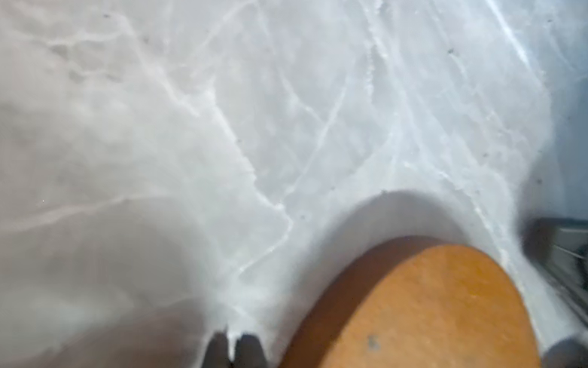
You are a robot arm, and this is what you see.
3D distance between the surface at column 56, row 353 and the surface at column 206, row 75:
54 millimetres
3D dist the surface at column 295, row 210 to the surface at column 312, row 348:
28 millimetres
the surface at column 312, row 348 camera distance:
121 millimetres
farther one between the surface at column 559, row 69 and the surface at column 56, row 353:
the surface at column 559, row 69
